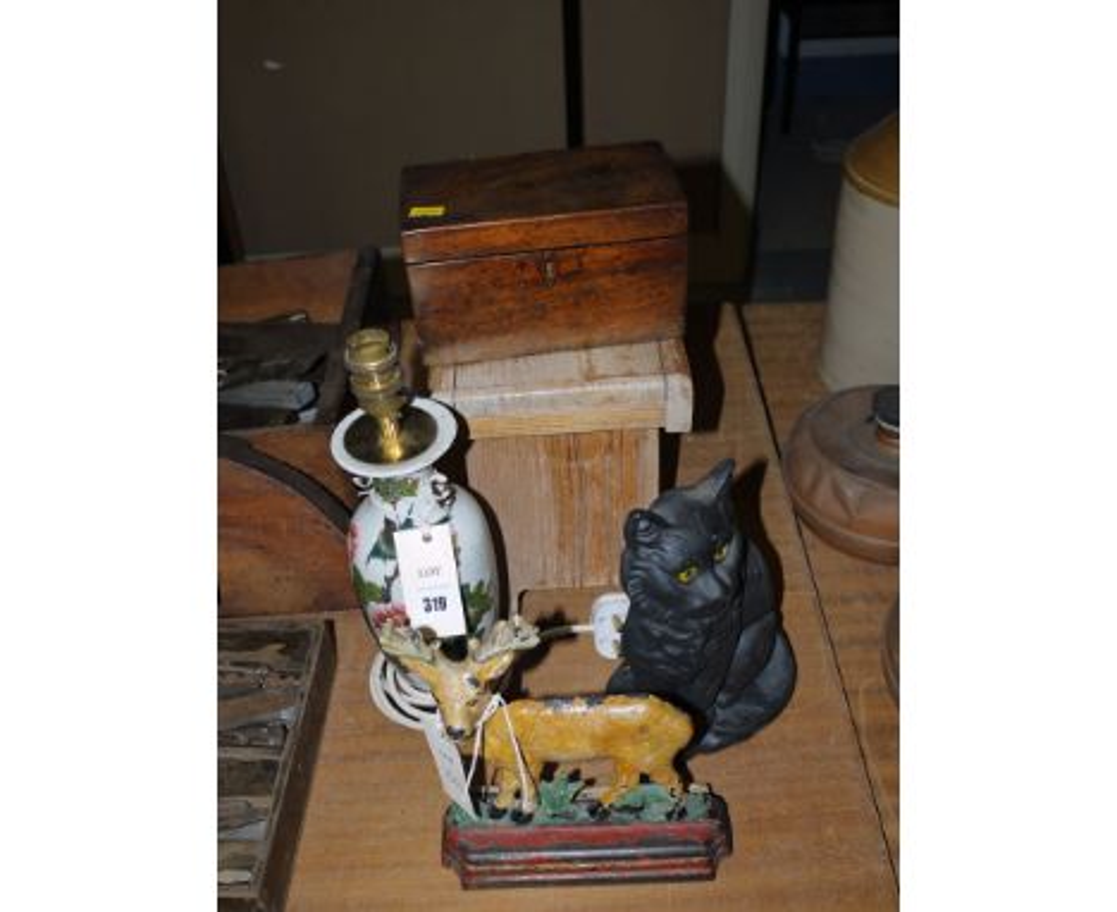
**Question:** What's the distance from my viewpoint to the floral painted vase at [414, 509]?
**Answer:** 116.0 cm.

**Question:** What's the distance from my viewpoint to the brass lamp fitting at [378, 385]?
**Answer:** 111.1 cm.

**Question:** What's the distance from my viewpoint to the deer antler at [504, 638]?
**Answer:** 107.8 cm.

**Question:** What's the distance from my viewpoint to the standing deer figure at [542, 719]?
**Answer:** 110.8 cm.

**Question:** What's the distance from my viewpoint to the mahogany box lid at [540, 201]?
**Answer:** 123.4 cm.

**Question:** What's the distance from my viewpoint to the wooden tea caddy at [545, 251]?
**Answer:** 122.6 cm.

